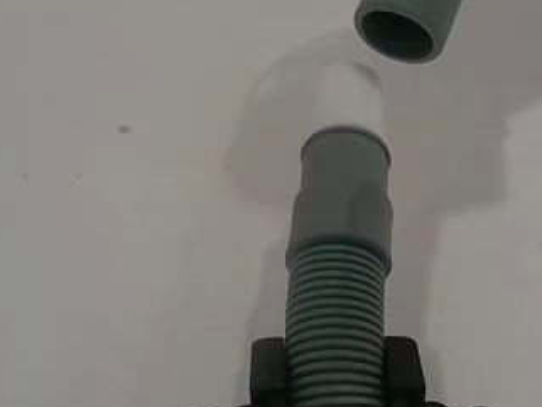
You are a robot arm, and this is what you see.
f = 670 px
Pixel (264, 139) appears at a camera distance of 29 cm.
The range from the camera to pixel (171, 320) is 23 cm.
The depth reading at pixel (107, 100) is 33 cm.
